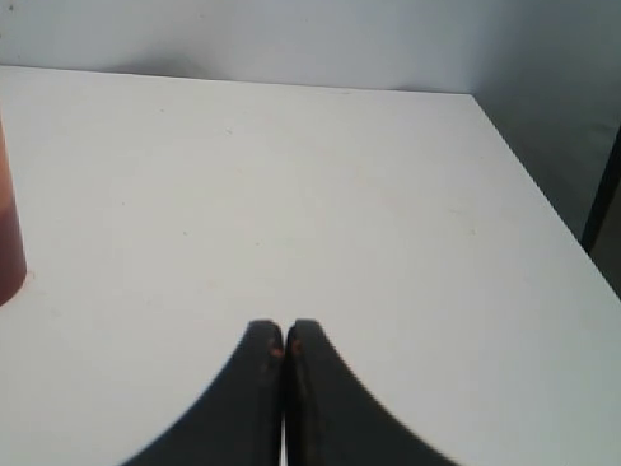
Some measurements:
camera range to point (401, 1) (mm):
673
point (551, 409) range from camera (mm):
357
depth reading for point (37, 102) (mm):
603
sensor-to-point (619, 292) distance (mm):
1727
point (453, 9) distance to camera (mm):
681
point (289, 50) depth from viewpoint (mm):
697
